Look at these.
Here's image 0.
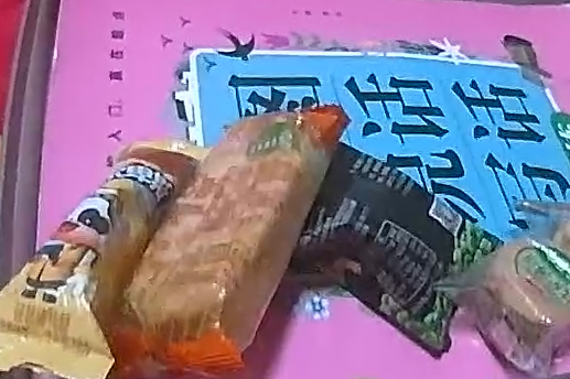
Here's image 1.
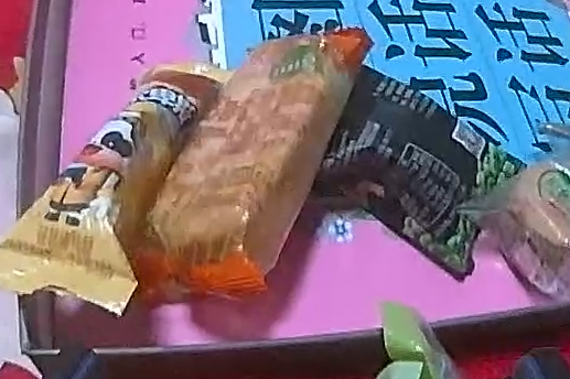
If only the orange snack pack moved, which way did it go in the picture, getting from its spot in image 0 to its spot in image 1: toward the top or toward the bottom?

toward the top

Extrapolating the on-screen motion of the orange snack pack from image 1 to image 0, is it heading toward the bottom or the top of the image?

the bottom

